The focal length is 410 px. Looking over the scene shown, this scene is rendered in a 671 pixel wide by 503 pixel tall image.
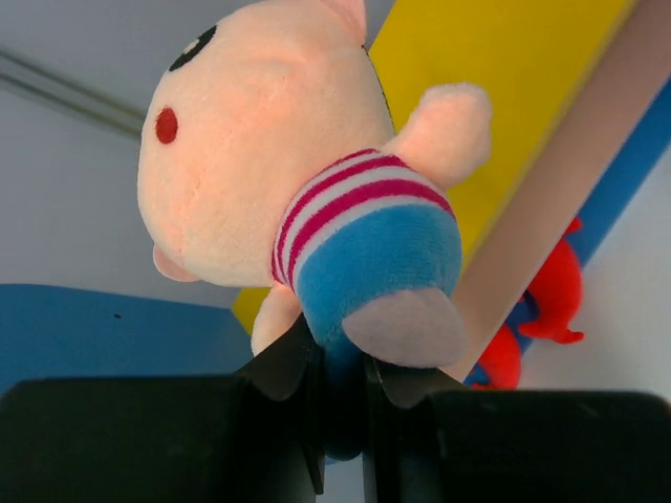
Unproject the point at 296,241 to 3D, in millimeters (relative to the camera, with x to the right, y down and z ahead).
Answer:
(-12, -3, 112)

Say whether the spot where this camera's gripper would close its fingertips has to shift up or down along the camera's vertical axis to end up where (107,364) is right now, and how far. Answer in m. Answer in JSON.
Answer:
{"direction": "down", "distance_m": 0.057}

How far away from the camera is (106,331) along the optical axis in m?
0.30

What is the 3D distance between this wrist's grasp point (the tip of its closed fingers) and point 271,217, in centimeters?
4.4

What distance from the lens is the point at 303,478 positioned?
7.5 centimetres

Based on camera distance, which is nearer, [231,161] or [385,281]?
[385,281]

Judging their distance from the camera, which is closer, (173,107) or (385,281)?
(385,281)

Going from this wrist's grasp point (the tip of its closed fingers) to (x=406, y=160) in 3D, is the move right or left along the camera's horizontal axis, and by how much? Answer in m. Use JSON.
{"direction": "right", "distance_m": 0.018}

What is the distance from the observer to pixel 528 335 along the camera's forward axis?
1.454ft

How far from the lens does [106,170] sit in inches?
18.24

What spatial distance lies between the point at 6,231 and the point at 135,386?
0.43m

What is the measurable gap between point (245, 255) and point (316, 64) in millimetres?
64

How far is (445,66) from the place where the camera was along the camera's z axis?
1.070ft

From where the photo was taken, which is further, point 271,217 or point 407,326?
point 271,217

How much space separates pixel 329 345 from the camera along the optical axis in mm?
95

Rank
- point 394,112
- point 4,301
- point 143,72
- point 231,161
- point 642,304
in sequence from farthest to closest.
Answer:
point 143,72 > point 642,304 > point 394,112 > point 4,301 > point 231,161

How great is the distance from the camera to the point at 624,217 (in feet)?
1.51

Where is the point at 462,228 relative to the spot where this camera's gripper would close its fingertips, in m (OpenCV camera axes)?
(0.085, -0.035, 0.139)

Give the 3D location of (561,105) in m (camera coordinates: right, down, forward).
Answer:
(0.143, -0.095, 0.262)

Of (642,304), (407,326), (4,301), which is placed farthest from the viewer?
(642,304)

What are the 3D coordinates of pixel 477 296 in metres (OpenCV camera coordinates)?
(0.136, 0.044, 0.408)

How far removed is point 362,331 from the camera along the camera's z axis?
0.09 metres

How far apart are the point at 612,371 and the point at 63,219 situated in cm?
59.1

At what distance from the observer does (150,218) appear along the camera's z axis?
13.9 cm

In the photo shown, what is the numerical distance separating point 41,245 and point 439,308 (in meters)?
0.41

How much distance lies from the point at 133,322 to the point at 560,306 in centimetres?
41.9
